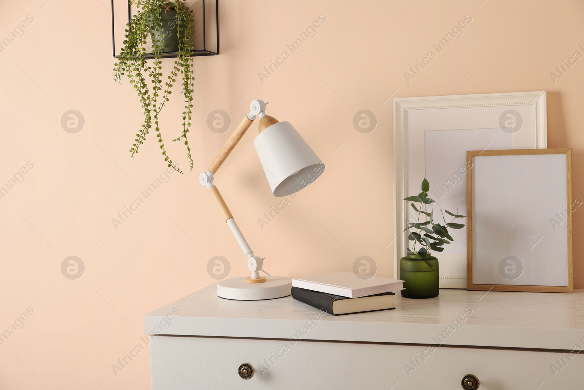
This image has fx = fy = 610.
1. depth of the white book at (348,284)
1.18m
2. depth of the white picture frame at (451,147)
1.39m
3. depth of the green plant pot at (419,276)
1.27m
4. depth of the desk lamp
1.22m
